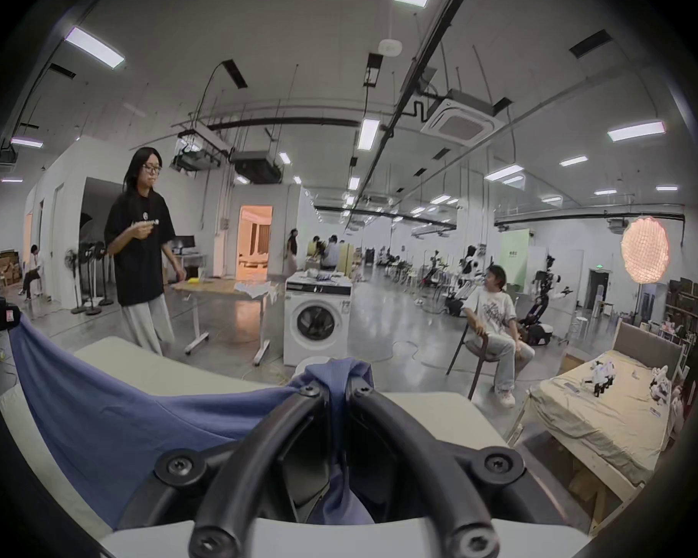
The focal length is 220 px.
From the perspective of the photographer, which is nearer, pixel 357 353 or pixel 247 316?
pixel 357 353

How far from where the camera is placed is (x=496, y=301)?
173.1 cm

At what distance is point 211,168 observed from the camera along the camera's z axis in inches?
203.32

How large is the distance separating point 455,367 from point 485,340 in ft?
2.870

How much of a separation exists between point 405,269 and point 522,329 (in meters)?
5.941

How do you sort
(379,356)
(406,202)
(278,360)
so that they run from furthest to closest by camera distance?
(406,202)
(379,356)
(278,360)

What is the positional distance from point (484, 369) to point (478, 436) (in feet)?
6.733

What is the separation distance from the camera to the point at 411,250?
7.815 m

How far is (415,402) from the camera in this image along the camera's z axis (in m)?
0.798

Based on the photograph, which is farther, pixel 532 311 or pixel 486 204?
pixel 486 204

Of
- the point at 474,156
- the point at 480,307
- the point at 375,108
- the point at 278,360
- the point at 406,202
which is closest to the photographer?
the point at 480,307

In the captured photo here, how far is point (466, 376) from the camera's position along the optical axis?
1.997m

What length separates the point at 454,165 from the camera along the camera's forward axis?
5823 millimetres

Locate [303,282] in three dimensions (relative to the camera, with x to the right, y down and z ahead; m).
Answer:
(-0.403, 0.032, 1.899)

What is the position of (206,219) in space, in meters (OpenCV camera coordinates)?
(-4.350, -1.835, 5.575)

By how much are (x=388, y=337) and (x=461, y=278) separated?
2.586 m

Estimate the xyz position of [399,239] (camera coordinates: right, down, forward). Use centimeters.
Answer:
(185.2, -147.8, 781.9)

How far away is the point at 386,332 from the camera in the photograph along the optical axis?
3241 millimetres

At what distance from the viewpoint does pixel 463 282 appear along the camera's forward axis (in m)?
4.500

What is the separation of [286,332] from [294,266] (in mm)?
4686

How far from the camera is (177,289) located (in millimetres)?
1592

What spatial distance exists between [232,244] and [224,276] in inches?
42.30

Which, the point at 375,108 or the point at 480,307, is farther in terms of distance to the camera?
the point at 375,108
